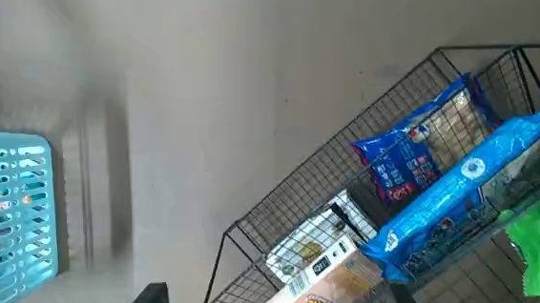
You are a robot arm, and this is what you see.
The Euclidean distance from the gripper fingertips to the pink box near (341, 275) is 25.2 centimeters.
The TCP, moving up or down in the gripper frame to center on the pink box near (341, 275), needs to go 9.8 centimeters down.
